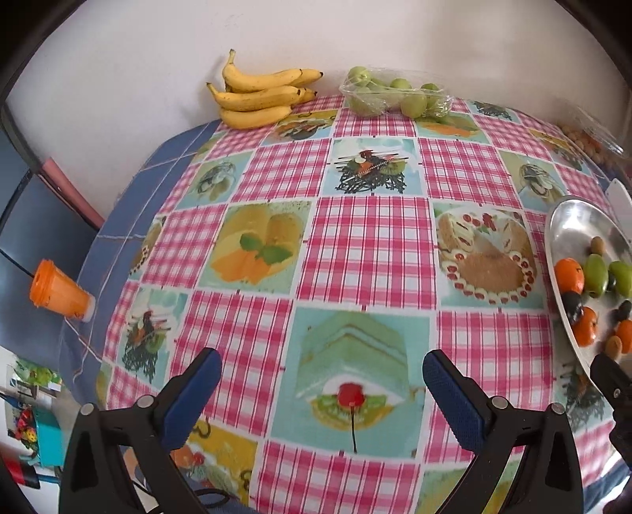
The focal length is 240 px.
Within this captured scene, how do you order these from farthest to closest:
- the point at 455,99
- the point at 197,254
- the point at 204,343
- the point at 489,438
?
the point at 455,99 → the point at 197,254 → the point at 204,343 → the point at 489,438

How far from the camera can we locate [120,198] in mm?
460

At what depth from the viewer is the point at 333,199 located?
26.1cm

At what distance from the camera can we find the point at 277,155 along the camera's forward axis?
12.88 inches

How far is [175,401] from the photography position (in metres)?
0.06

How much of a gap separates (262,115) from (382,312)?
41.5 cm

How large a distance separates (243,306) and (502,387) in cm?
24.5

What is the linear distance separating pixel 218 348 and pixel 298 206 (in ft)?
0.57

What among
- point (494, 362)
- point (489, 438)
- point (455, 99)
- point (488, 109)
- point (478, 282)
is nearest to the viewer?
point (489, 438)

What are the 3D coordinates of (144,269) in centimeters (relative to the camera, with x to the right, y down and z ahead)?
(-26.1, -1.3, 29.1)

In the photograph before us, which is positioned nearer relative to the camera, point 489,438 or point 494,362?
point 489,438

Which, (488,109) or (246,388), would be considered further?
(488,109)

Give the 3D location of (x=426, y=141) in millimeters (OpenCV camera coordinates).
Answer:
(149, -192, 278)

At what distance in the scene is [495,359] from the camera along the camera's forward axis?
152 millimetres

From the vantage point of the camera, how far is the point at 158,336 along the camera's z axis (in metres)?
0.23

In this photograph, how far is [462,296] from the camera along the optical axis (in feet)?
0.60

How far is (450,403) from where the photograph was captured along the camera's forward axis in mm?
75

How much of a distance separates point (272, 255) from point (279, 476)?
0.682ft

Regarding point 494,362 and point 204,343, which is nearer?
point 494,362

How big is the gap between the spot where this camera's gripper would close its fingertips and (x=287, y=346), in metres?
0.08

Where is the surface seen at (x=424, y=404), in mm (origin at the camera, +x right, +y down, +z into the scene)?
(77, 94, 152)

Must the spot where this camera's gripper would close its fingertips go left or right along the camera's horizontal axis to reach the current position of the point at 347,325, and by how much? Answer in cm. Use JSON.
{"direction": "right", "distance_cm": 2.2}

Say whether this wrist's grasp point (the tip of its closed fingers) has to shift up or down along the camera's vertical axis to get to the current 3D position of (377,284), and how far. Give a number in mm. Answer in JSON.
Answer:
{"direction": "up", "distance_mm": 30}

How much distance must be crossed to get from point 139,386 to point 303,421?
0.21 m

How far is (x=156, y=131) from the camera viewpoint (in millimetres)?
522

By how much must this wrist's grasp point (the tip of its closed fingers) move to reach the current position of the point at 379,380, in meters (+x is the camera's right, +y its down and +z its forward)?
(0.045, 0.043, 0.039)

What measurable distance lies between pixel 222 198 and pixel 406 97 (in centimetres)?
31.2
